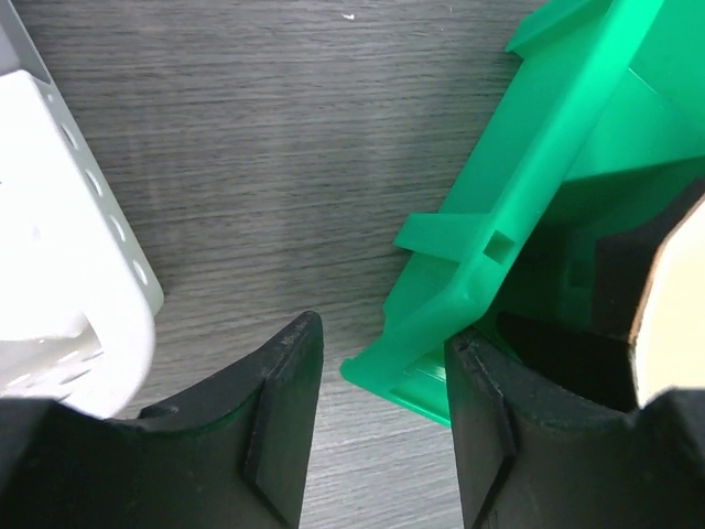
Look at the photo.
> Tell me which of pixel (314, 180) and pixel (525, 143) is more distant from the lens.
Pixel (314, 180)
> How far away from the viewer does pixel (72, 344) sit, in cm? No need to be exact. Don't use digits.
Seventeen centimetres
> Say which is nearer to the lens: pixel (444, 224) or pixel (370, 464).
Pixel (444, 224)
